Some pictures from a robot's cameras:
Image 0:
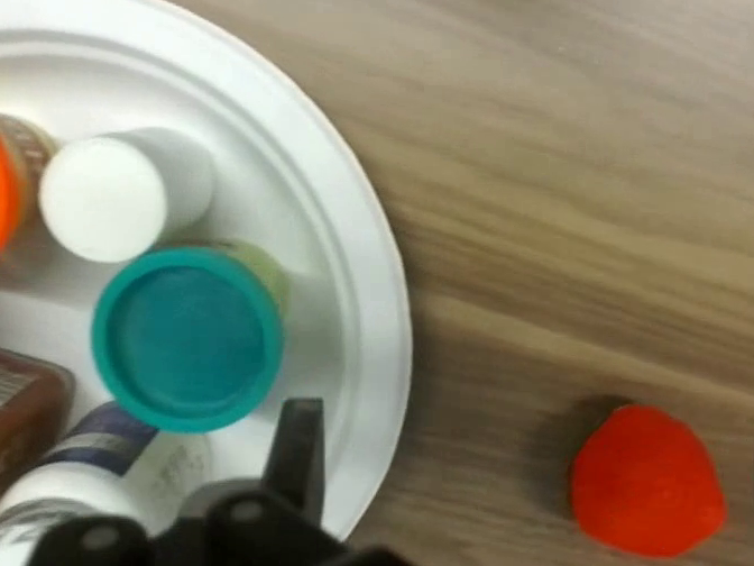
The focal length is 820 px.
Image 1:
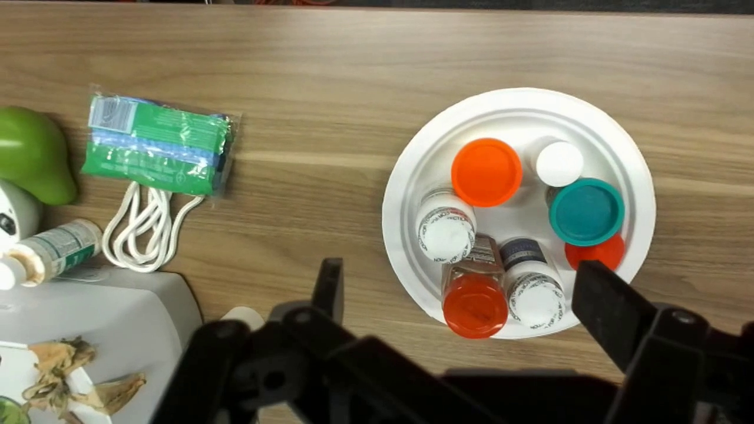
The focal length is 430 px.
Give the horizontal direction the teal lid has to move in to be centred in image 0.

right

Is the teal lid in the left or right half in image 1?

right

